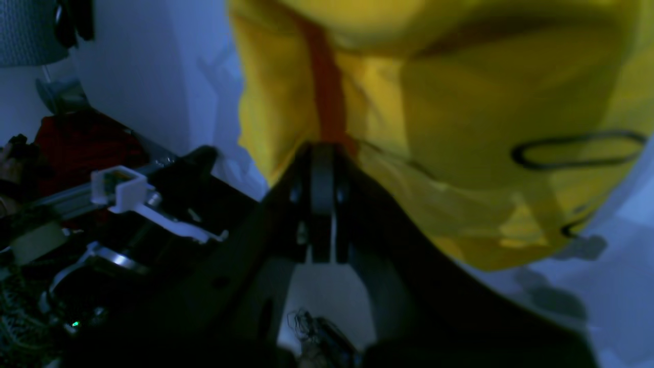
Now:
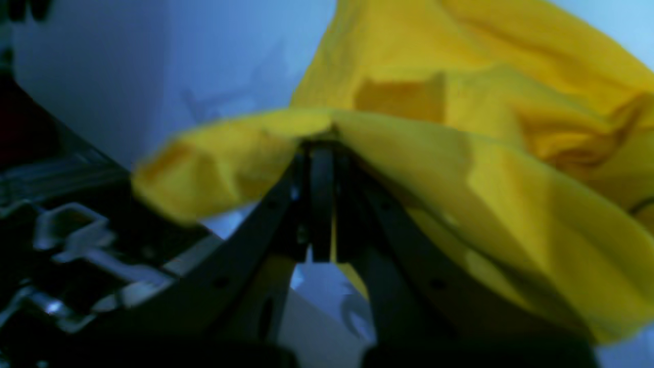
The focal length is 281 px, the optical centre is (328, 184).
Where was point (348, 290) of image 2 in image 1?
hidden
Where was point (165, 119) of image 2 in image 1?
[191, 91]
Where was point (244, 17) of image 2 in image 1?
out of view
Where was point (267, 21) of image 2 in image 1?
out of view
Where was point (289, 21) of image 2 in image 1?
out of view
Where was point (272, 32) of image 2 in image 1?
out of view
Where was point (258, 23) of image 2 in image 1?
out of view
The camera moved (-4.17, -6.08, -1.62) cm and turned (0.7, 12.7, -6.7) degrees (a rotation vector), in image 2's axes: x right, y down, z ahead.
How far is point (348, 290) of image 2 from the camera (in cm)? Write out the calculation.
In image 1: hidden, so can't triangulate
Depth by eye ≈ 25.1 cm
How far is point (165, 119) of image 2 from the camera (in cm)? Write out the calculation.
In image 1: (191, 91)
Lens distortion: small
Without the rotation = (191, 91) rotated by (-0.7, -12.7, 6.7) degrees = (118, 60)
Disparity in y = 60 - 119 = -59 px
Pixels from centre = 60 - 184 = -124 px
Depth = (focal length · move down - pixels from centre · move ahead) / disparity = (281 · (-6.08) - (-124) · (-1.62)) / (-59) = (-1708.48 - 200.88) / (-59) = -1909.36 / (-59) = 32.4 cm
